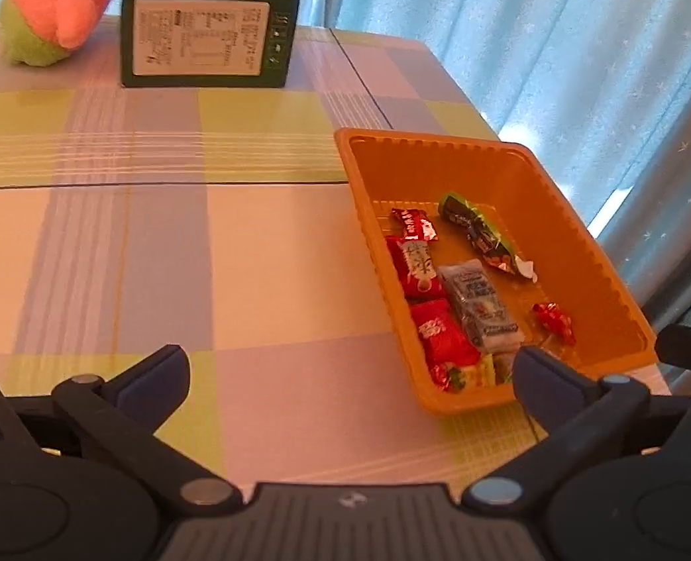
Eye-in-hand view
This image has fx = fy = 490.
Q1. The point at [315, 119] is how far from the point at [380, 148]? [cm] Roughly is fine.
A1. 14 cm

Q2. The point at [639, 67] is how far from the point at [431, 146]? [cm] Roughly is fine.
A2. 69 cm

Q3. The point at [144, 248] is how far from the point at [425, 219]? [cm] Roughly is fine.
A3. 25 cm

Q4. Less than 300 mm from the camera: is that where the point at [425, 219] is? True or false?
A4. false

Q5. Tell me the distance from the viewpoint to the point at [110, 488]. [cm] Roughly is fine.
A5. 6 cm

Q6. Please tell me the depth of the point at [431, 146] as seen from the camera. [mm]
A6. 457 mm

